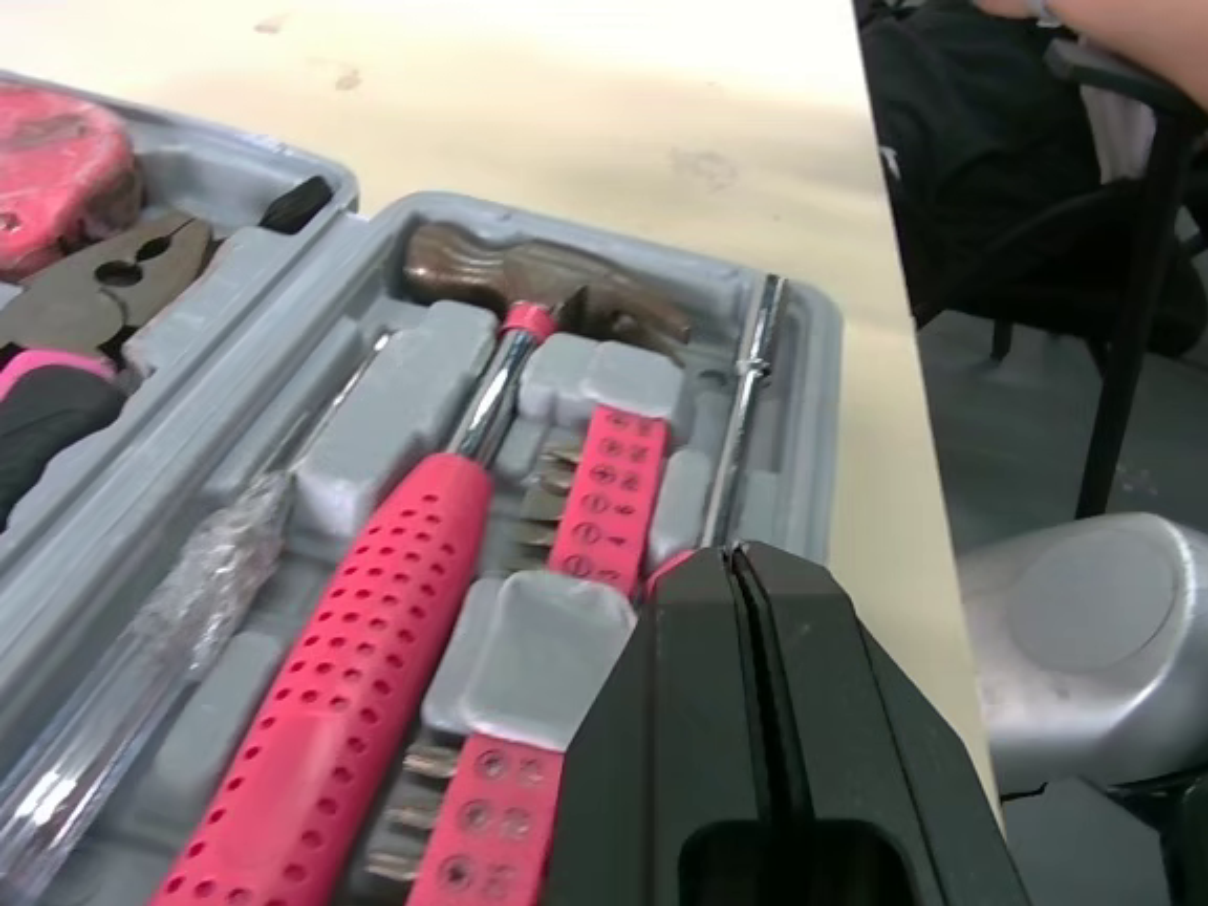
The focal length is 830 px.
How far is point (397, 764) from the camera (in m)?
0.124
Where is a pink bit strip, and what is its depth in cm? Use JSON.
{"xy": [598, 493], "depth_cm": 15.6}
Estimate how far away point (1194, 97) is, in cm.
65.5
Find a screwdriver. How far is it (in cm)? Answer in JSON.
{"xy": [189, 611], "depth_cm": 13.0}
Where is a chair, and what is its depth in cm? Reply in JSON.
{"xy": [1133, 315], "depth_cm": 80.1}
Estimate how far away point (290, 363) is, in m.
0.166
